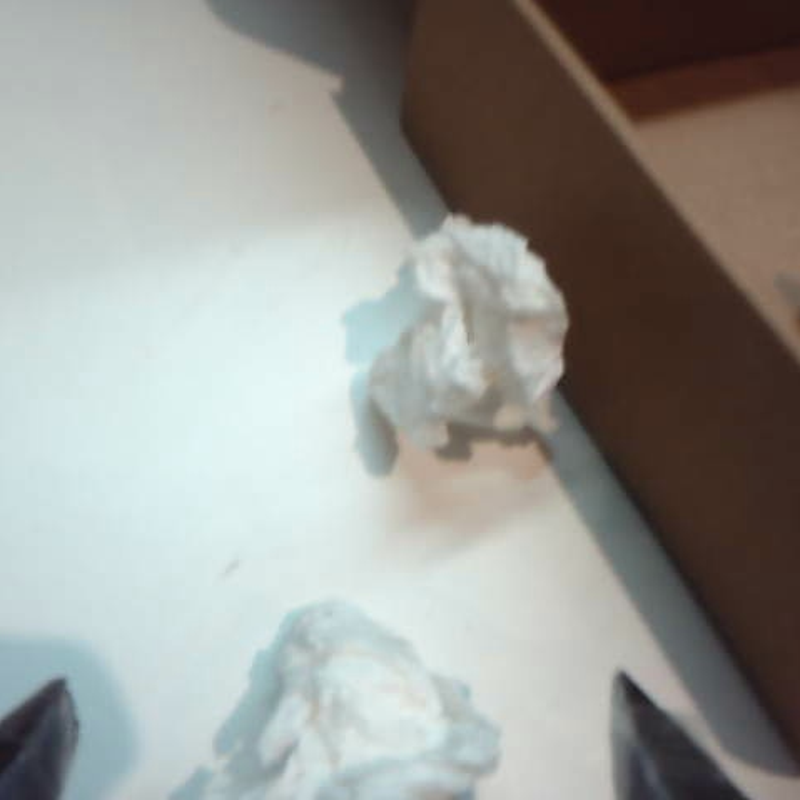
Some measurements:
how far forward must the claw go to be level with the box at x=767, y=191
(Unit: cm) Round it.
16 centimetres from the fingertips.

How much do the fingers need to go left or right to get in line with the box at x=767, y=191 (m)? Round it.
0.11 metres right, roughly.

